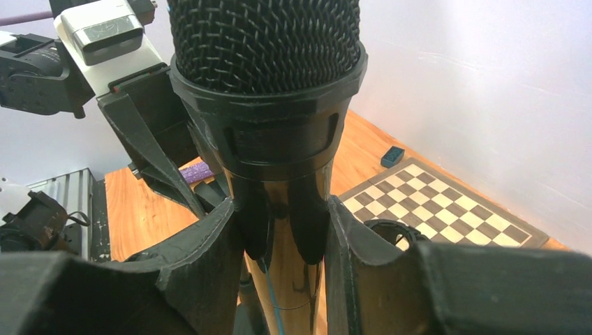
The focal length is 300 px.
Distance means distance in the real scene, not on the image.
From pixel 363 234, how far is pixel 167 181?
0.199 meters

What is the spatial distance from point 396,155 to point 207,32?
2.272ft

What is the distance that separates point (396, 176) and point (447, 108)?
18.0cm

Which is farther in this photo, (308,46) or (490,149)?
(490,149)

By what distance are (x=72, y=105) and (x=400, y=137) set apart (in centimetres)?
70.0

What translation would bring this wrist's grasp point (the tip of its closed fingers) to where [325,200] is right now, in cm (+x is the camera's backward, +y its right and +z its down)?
(3.6, 1.8, -0.5)

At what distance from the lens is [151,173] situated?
253 millimetres

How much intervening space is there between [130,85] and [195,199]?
0.333 feet

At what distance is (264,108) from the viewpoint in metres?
0.075

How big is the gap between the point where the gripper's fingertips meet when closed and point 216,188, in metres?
0.124

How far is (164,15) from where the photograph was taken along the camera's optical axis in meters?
0.664

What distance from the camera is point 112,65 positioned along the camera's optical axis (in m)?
0.226

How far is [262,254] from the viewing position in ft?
0.259

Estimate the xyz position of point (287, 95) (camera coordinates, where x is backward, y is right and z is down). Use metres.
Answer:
(-0.074, -0.001, -0.017)

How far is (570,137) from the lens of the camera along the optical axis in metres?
0.458

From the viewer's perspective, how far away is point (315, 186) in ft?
0.337

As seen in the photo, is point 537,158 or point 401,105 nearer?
point 537,158

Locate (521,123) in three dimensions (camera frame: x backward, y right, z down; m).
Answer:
(-0.512, 0.394, -0.074)

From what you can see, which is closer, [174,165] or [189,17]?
[189,17]

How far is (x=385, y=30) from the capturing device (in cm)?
71.0

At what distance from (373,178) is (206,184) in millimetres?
459

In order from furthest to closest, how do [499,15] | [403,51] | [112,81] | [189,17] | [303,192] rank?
[403,51], [499,15], [112,81], [303,192], [189,17]

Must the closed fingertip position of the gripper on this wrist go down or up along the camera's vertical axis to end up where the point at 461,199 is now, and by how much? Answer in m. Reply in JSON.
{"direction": "down", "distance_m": 0.047}

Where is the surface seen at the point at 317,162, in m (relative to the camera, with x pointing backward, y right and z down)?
(-0.095, 0.008, -0.001)

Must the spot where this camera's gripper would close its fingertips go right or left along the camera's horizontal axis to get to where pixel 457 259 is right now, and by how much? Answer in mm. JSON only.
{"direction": "right", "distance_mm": 25}

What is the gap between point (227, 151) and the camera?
3.50 inches

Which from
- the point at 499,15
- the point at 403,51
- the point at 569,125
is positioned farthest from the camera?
the point at 403,51
